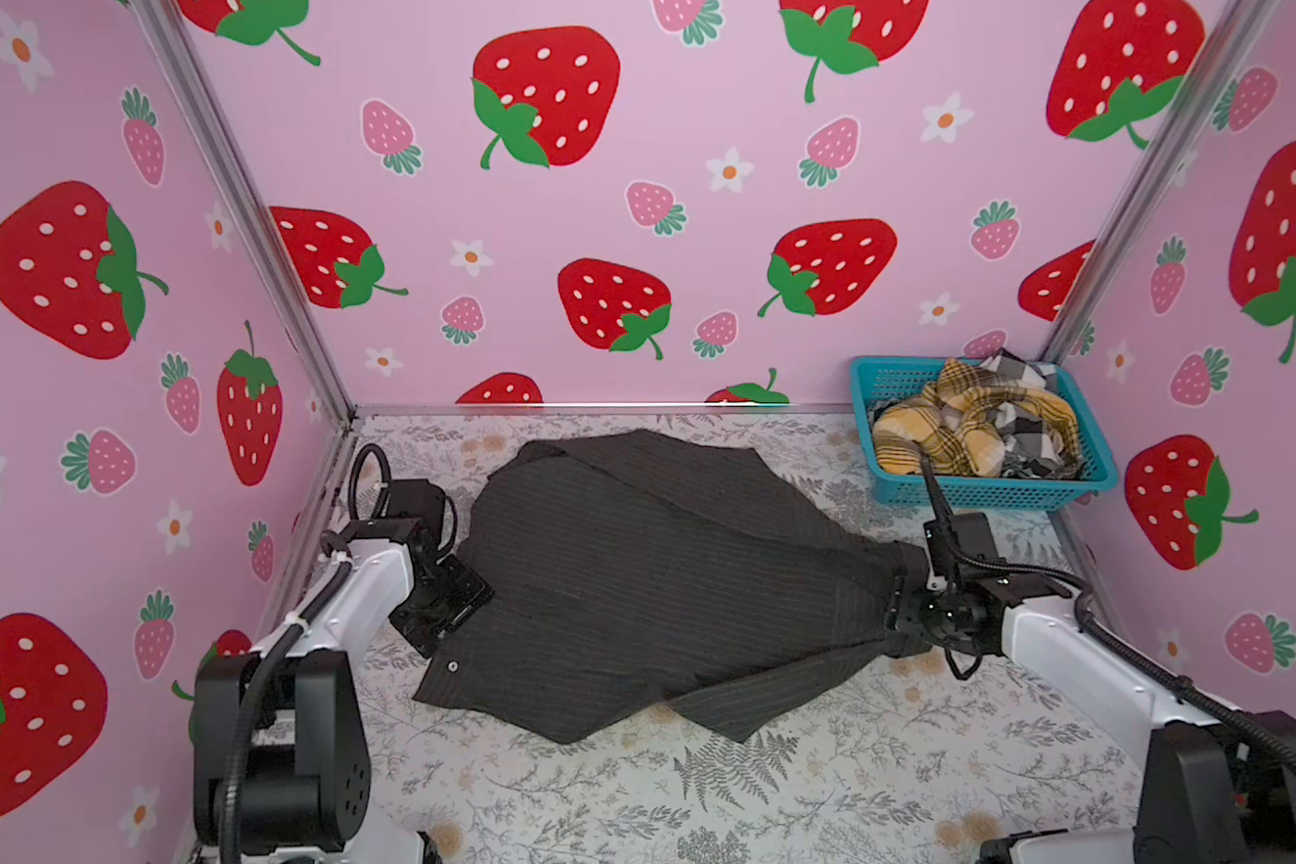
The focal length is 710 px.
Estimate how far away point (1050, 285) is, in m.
1.076
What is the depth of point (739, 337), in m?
1.165
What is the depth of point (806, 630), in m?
0.969
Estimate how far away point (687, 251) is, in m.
1.044
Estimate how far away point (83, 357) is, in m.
0.703
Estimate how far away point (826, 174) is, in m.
0.960
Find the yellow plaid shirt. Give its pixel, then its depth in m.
(949, 426), 1.081 m
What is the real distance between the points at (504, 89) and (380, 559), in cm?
60.5
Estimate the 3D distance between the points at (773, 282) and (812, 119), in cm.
24.2
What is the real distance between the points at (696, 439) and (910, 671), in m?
0.486
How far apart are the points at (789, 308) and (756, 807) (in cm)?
71.8
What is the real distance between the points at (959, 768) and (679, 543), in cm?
45.7
